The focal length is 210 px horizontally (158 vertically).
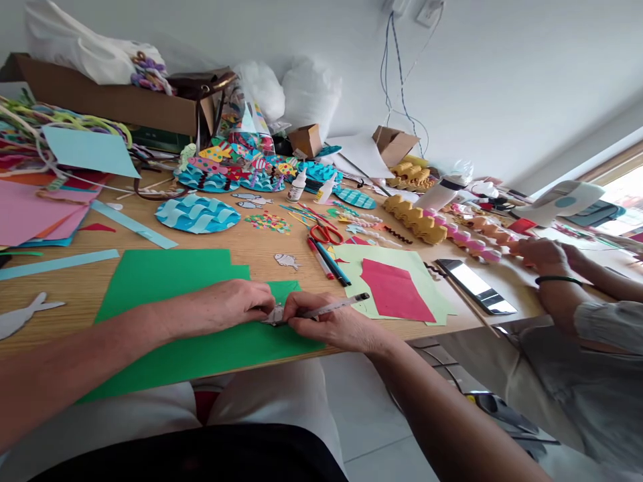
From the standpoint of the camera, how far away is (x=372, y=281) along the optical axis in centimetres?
39.0

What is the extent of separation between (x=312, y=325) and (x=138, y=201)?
0.407 meters

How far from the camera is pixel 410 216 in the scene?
637mm

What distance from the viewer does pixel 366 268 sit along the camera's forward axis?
1.340 ft

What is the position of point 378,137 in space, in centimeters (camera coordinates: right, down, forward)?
(26.8, -66.6, 105.9)

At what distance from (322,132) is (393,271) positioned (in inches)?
35.19

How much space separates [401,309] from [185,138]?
70.8cm

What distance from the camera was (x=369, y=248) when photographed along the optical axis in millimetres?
467

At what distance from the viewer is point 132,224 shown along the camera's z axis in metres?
0.298

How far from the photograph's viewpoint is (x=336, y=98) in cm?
87.3

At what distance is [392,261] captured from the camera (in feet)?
1.492

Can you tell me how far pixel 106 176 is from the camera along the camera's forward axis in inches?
13.69

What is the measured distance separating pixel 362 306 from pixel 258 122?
2.218 feet

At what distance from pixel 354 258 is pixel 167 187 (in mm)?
431

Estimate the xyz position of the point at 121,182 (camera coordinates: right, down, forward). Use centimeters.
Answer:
(-37.6, -14.6, 34.8)

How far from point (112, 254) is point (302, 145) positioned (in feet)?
2.612

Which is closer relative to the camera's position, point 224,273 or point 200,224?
point 224,273

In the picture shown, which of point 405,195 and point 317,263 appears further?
point 405,195

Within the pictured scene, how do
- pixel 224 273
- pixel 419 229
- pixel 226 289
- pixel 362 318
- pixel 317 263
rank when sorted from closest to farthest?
pixel 226 289 < pixel 362 318 < pixel 224 273 < pixel 317 263 < pixel 419 229

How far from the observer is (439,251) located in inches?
23.09

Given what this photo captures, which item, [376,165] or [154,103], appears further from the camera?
[376,165]

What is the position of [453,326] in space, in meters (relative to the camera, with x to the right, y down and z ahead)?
(0.211, 0.184, 0.373)

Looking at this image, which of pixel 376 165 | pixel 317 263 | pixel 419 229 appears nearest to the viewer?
pixel 317 263
